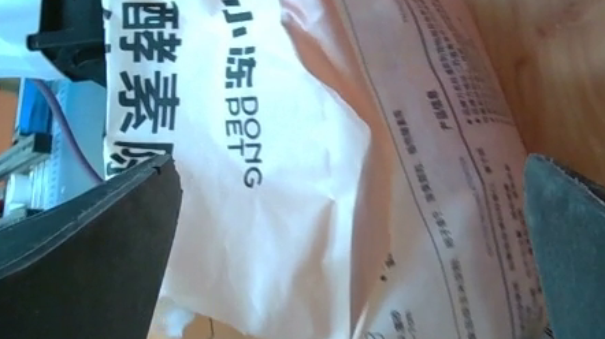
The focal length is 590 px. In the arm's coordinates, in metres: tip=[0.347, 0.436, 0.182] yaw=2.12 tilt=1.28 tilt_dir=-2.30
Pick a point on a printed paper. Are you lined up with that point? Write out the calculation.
Printed paper: at (325, 179)
Going straight down, the gripper lands at: (603, 207)
Gap right in the image: about -0.023 m
Gap up in the image: about 0.001 m
Image right, in the arm's axes = (cos(yaw), sin(yaw)) = (cos(2.12), sin(2.12)) = (-0.522, 0.853)
Image up, in the arm's axes = (-sin(yaw), cos(yaw)) = (-0.853, -0.522)
Move = gap right * image right + gap up * image up = -0.023 * (-0.522, 0.853) + 0.001 * (-0.853, -0.522) = (0.011, -0.020) m
New position = tip + move = (0.347, 0.436) + (0.011, -0.020) = (0.358, 0.416) m
Length of the move = sqrt(0.011^2 + (-0.020)^2) = 0.023 m
Lined up (within 0.02 m)? 0.023 >= 0.02, so no
